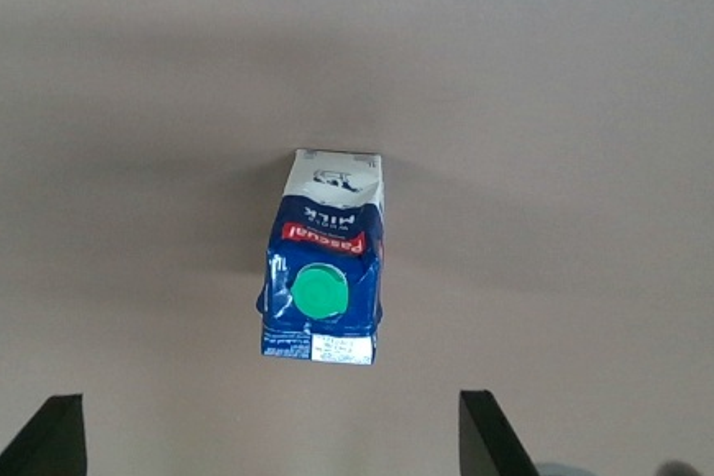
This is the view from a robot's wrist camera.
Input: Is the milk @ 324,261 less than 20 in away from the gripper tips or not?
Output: Yes
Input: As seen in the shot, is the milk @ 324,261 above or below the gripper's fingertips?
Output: Above
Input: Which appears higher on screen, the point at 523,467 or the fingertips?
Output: The fingertips
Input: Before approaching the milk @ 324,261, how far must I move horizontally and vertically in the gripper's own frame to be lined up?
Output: Right 0.8 in; down 0.8 in
